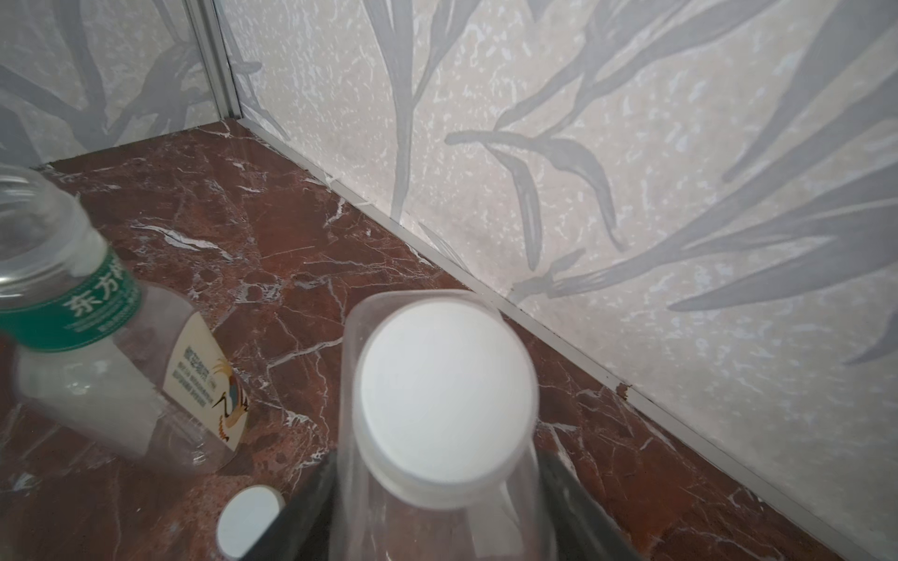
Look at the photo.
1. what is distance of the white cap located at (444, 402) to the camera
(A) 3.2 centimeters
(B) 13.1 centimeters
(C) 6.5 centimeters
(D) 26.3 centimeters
C
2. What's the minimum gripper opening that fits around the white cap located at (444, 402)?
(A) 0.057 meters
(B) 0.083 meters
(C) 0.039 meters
C
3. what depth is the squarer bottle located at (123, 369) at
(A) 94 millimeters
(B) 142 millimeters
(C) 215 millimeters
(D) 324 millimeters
B
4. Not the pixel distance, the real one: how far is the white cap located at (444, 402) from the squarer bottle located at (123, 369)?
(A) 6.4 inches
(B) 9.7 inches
A
